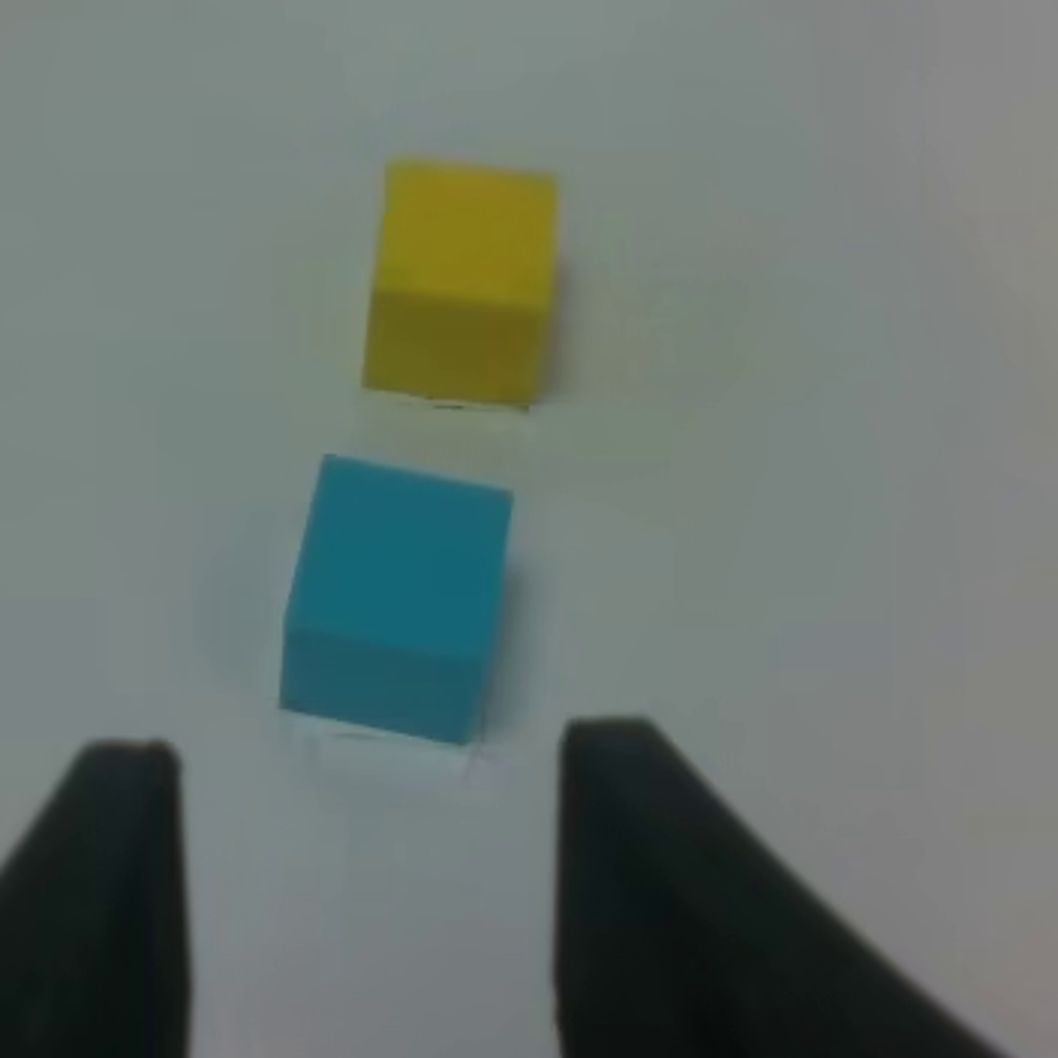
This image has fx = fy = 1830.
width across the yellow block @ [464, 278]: 4cm
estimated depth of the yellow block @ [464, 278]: 41cm
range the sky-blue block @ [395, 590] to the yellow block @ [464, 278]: 8cm
